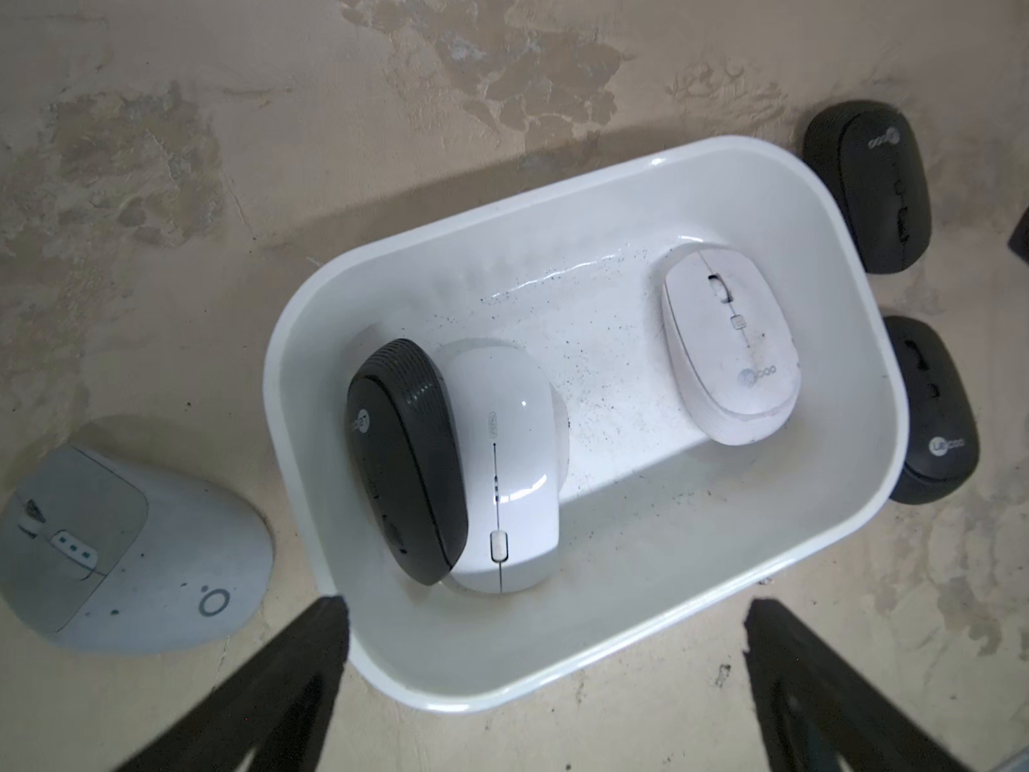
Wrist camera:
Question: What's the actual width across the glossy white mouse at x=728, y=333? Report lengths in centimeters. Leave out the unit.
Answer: 6.2

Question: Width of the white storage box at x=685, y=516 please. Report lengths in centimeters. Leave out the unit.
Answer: 16.5

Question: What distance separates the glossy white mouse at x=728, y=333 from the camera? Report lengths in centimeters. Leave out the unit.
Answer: 21.5

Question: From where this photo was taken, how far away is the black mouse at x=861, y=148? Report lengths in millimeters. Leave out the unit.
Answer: 239

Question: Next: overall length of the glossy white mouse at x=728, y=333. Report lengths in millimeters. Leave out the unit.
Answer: 97

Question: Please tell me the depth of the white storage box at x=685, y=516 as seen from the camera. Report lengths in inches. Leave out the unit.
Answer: 9.0

